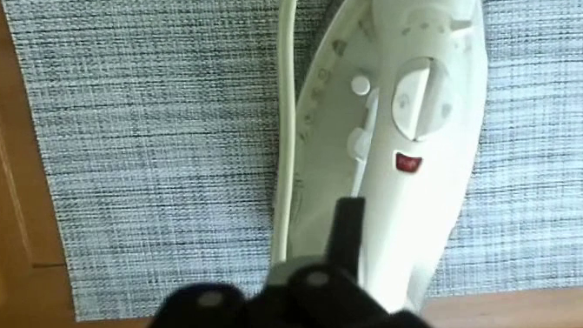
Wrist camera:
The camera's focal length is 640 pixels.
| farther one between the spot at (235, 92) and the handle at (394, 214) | spot at (235, 92) |
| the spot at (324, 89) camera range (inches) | 13.0 |
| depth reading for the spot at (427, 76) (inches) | 10.4 |
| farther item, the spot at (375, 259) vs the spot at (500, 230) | spot at (500, 230) |
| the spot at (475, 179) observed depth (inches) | 15.9 |
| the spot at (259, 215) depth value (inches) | 16.8 |
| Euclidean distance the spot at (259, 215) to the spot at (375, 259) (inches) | 6.2 |
